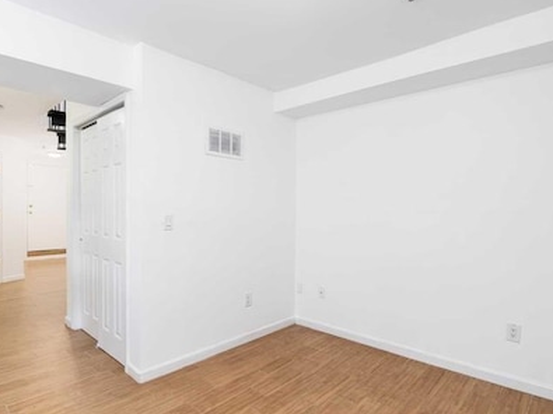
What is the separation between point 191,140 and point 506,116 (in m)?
2.47

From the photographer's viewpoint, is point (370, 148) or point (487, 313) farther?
point (370, 148)

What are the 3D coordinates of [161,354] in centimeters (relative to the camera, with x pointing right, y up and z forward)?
(-91, -117, 255)

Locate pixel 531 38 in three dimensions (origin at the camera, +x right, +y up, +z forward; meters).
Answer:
(1.58, 1.05, 2.08)

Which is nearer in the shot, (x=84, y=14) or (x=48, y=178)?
(x=84, y=14)

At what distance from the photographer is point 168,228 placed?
2.62m

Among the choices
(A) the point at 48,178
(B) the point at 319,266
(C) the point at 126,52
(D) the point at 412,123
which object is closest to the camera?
(C) the point at 126,52

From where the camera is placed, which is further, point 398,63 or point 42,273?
point 42,273

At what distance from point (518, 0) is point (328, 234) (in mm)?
2337

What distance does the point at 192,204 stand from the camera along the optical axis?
2795 millimetres

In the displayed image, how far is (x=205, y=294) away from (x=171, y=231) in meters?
0.65

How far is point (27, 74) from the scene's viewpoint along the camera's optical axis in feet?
7.18

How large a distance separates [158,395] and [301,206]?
2.29 metres

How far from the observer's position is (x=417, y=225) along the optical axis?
2879 mm

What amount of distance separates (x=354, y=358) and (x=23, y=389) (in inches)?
102

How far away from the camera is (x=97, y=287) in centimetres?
308

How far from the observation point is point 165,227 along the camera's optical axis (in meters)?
2.61

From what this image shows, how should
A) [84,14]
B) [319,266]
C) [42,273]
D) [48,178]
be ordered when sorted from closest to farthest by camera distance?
[84,14] < [319,266] < [42,273] < [48,178]

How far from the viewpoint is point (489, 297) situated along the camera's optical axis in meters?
2.52

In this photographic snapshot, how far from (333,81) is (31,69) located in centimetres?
234

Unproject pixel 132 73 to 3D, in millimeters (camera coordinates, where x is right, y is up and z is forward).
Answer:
(-1111, 1023, 2498)

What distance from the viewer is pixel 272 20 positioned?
2.17 meters

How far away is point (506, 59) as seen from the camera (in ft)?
7.41
